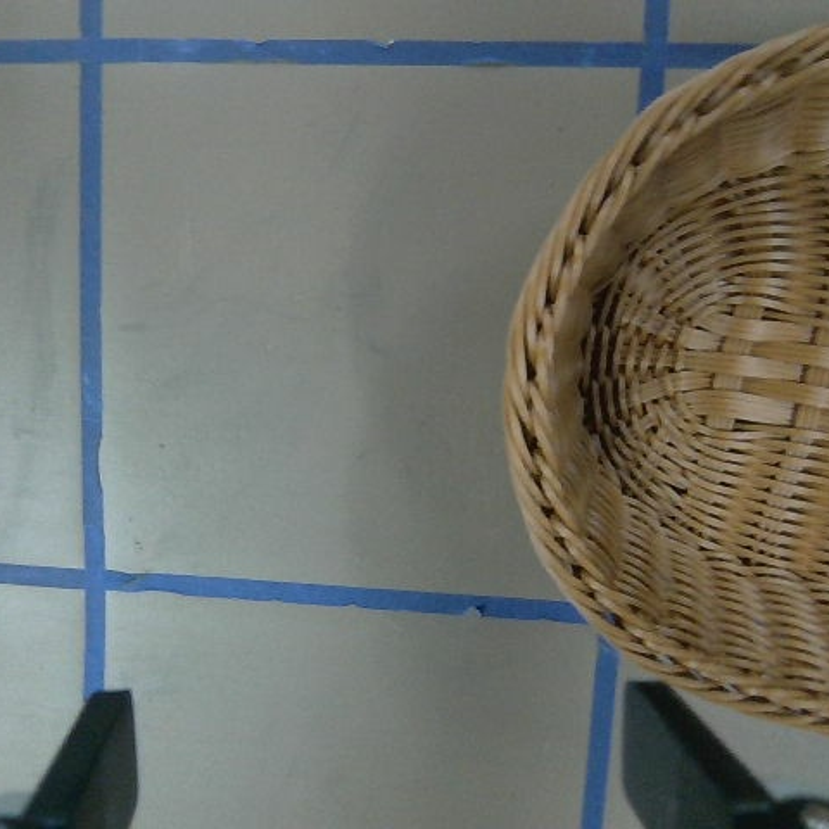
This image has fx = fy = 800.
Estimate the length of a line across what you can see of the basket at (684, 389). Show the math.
Physical span ≈ 20.9 cm
Opposite edges: (683, 85), (683, 686)
Span in the image = 686 − 85 = 601 px
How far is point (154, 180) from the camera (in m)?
0.35
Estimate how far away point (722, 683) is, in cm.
29.3
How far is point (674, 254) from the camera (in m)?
0.32
